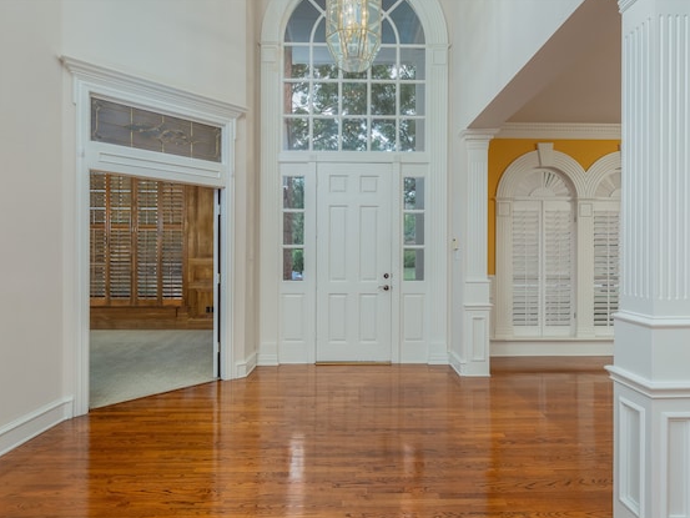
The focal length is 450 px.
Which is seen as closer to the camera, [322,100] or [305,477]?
[305,477]

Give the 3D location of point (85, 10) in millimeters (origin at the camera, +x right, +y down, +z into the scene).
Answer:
(-2091, -2002, 3715)

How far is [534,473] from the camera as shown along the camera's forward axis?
8.87ft

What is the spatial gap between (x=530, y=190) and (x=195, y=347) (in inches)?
198

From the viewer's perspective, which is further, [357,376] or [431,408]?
[357,376]

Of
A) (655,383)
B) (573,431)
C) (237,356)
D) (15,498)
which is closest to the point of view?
(655,383)

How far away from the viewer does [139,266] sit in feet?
26.1

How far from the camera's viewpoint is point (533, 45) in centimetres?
284

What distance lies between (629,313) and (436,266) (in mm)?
3420

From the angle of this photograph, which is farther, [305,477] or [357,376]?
[357,376]

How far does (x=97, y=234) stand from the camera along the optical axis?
25.8 feet

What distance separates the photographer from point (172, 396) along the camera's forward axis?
424 cm

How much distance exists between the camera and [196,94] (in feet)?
14.3

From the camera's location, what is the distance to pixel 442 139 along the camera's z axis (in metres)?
5.35

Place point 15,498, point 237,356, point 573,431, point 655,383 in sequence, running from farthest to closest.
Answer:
1. point 237,356
2. point 573,431
3. point 15,498
4. point 655,383

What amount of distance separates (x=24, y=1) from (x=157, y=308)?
546cm

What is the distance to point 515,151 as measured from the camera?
18.7ft

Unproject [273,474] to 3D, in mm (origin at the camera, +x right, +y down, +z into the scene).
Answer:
(-423, 1288, 2722)

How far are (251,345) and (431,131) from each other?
127 inches

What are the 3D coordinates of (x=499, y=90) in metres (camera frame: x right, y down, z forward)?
(1.23, -1.34, 3.59)

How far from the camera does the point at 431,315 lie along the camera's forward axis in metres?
5.41

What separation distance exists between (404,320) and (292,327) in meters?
1.34

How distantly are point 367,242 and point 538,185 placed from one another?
2.35 metres
